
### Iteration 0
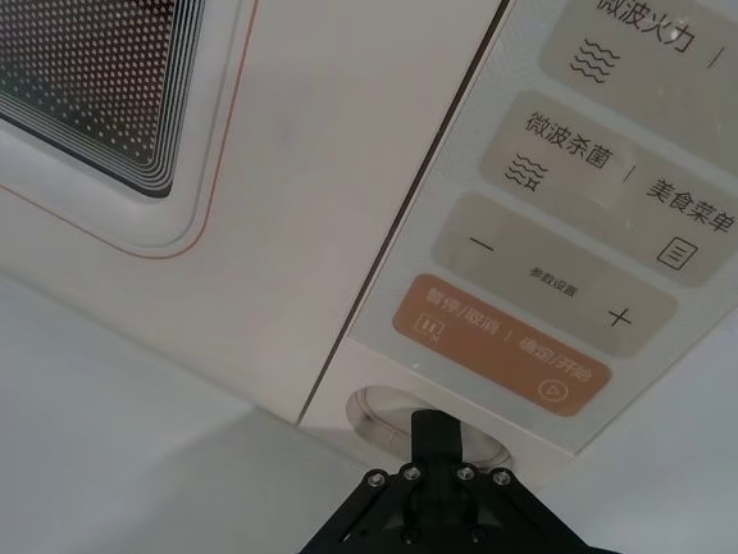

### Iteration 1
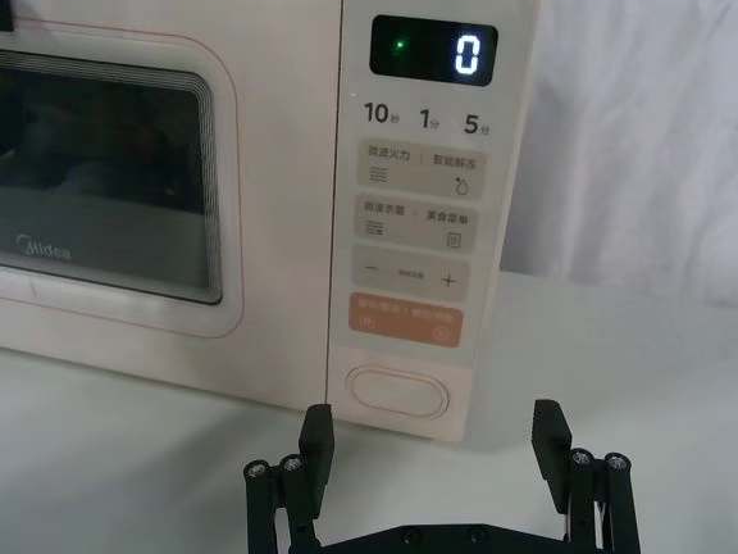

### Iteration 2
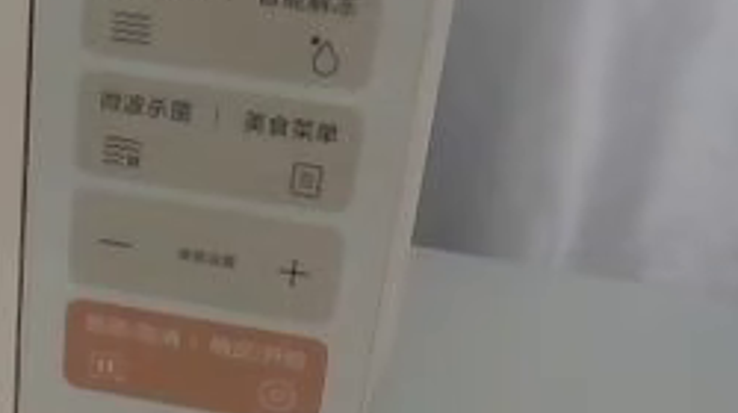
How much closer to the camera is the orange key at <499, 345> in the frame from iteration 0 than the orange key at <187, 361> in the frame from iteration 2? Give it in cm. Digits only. 12.3
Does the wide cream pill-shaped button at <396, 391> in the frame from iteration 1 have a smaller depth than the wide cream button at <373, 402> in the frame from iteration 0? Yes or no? no
